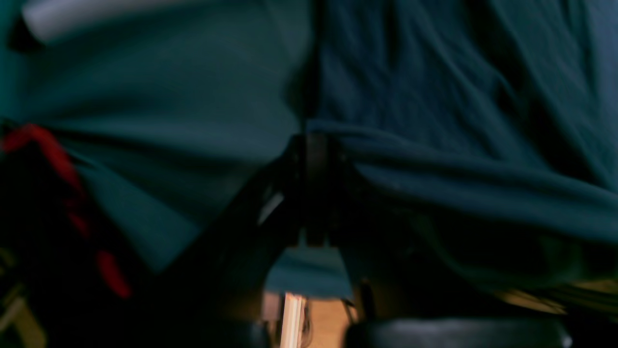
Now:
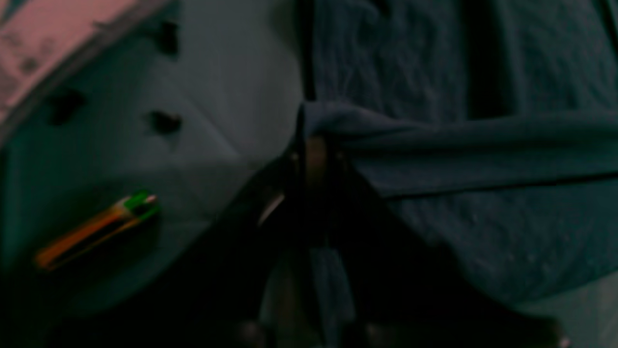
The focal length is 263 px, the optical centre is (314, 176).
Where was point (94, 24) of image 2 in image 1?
out of view
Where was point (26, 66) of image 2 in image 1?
out of view
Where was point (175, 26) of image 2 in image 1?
out of view
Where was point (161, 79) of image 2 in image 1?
out of view
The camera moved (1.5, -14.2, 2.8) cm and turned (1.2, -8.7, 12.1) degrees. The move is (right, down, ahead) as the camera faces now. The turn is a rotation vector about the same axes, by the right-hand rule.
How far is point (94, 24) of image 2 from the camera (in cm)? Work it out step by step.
In image 1: out of view, so can't triangulate
Estimated depth ≈ 12.1 cm
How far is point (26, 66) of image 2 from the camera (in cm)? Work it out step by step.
In image 1: out of view, so can't triangulate
Estimated depth ≈ 11.3 cm
